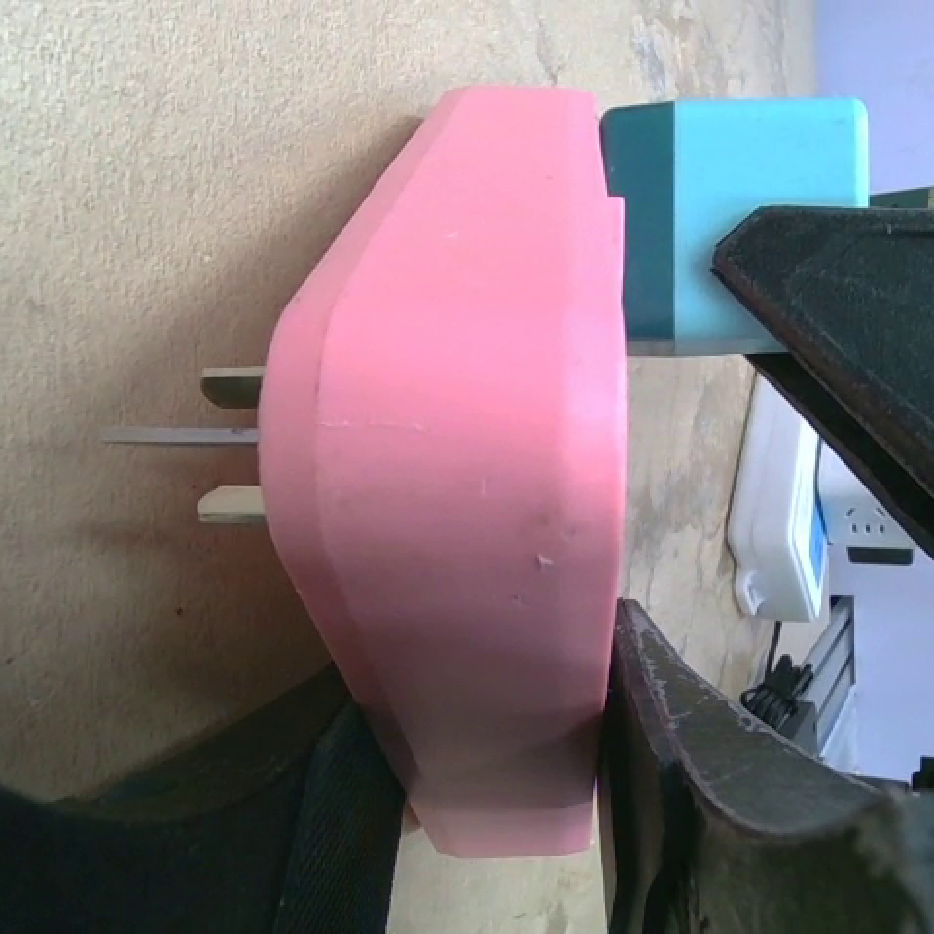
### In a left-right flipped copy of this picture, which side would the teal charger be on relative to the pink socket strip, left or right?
left

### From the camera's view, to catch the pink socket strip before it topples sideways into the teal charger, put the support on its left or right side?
right

